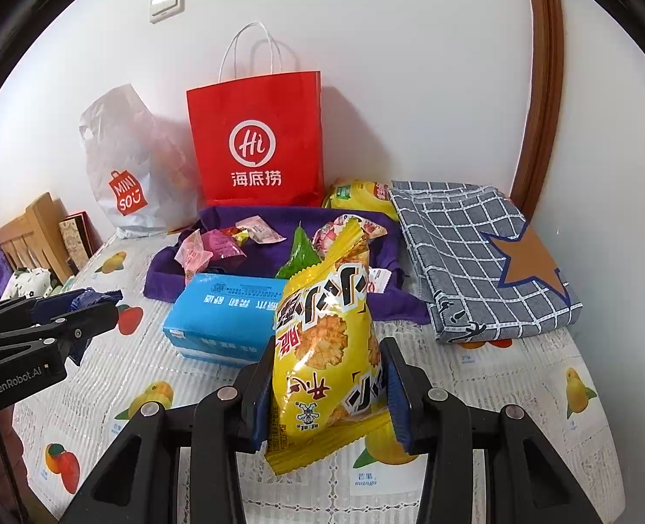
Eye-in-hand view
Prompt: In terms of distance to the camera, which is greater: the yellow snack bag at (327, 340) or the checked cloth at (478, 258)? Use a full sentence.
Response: Seen from the camera, of the yellow snack bag at (327, 340) and the checked cloth at (478, 258) the further one is the checked cloth.

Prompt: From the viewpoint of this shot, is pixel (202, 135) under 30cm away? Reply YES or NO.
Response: NO

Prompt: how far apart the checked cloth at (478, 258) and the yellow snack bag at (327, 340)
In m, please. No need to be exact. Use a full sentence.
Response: The real-world distance between the checked cloth at (478, 258) and the yellow snack bag at (327, 340) is approximately 0.36m.

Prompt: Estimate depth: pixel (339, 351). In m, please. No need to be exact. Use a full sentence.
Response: The camera is separated from pixel (339, 351) by 0.08m.

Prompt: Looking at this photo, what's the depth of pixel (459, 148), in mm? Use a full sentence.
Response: The estimated depth of pixel (459, 148) from the camera is 475mm.

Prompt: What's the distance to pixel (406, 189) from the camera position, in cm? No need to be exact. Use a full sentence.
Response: Along the camera's viewing axis, pixel (406, 189) is 47cm out.

